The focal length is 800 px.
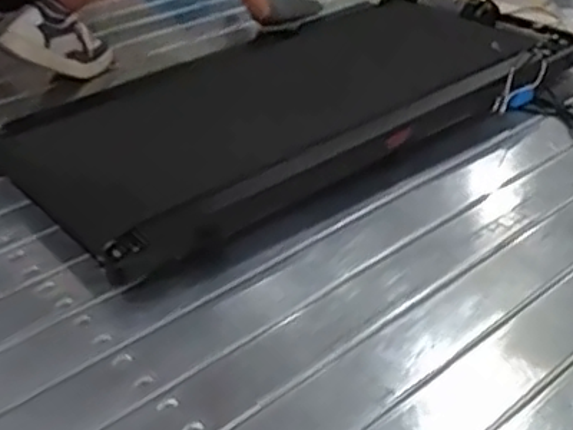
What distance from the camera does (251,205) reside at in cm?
117.7

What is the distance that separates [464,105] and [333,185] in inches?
13.53

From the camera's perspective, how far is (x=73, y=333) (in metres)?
1.072

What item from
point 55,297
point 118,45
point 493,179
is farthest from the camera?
point 118,45

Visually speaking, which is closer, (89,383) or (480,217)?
(89,383)

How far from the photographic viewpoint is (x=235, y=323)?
3.420 ft

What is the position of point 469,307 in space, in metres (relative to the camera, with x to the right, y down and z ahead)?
(0.239, 0.121, 1.037)

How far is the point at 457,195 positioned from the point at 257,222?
0.325m

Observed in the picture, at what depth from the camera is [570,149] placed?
4.473ft

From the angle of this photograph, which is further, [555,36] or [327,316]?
[555,36]

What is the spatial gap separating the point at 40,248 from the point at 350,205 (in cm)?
46.5

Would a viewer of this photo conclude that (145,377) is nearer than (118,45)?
Yes

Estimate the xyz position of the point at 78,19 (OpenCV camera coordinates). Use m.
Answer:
(-0.456, -0.431, 1.811)

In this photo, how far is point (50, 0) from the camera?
170.6cm

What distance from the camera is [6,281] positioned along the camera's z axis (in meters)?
1.180

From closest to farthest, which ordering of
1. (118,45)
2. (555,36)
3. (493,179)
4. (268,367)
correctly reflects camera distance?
(268,367) → (493,179) → (555,36) → (118,45)

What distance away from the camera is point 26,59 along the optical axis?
5.465 ft

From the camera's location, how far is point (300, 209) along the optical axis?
1245 mm

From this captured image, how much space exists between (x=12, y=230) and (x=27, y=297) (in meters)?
0.172

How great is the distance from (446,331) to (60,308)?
0.523 meters

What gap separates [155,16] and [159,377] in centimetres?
125.8

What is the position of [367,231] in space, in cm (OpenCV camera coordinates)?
(12.3, 2.5, 121.1)

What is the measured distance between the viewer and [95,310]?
43.76 inches
